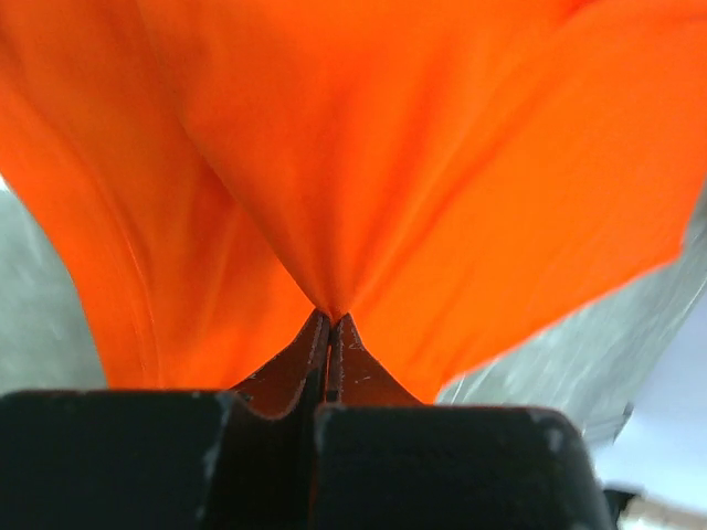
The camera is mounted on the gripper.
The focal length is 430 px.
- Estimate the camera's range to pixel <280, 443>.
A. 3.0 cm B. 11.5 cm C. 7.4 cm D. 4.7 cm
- D.
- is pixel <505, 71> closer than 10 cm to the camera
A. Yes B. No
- B.
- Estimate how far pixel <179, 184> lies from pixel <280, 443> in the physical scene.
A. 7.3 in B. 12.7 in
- A.
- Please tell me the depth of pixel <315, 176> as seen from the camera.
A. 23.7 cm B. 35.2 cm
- A.
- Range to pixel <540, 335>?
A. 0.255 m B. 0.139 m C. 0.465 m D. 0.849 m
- C.
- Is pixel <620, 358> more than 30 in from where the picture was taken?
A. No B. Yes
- A.
